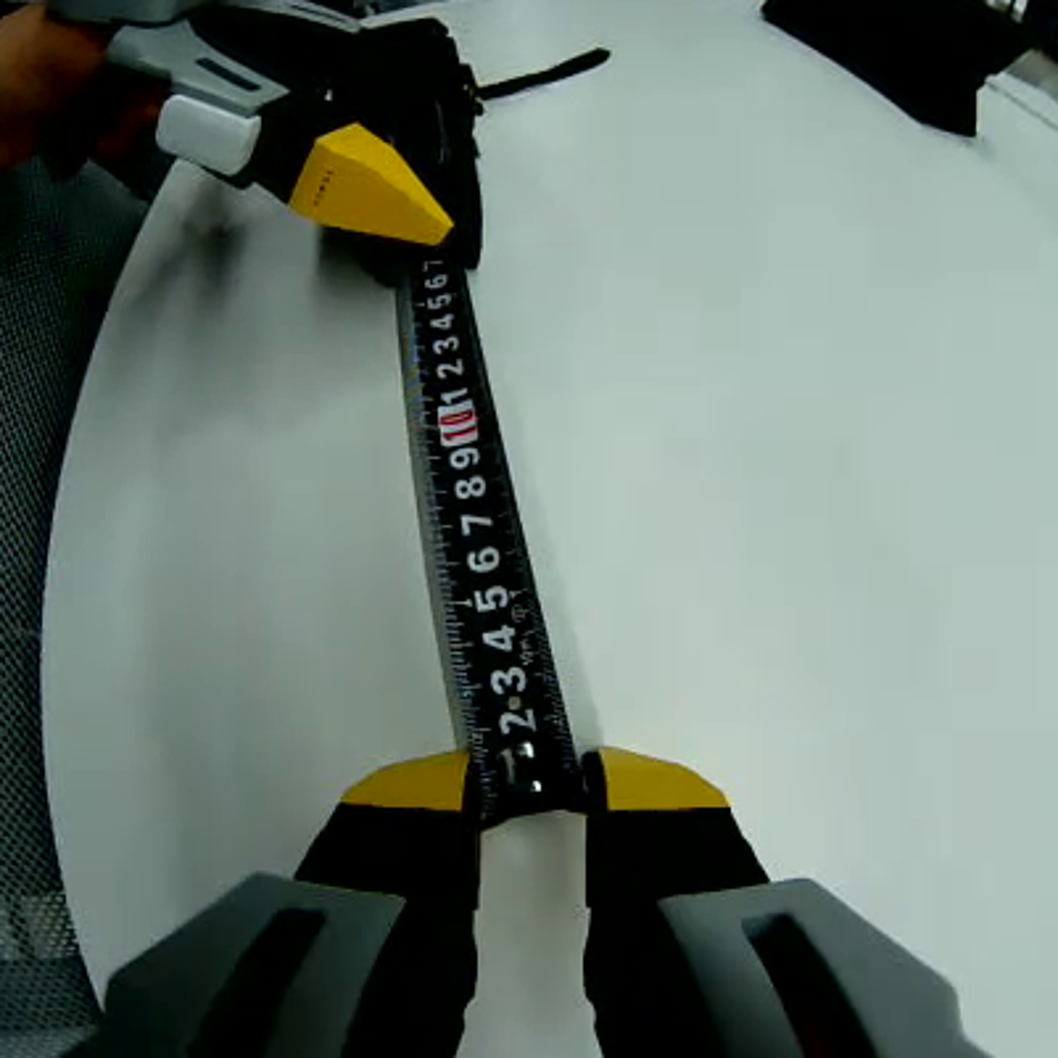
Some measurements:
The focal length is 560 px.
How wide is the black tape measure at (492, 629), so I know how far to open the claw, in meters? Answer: About 0.023 m.
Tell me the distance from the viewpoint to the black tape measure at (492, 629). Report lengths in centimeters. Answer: It's roughly 11.6 cm from the lens.
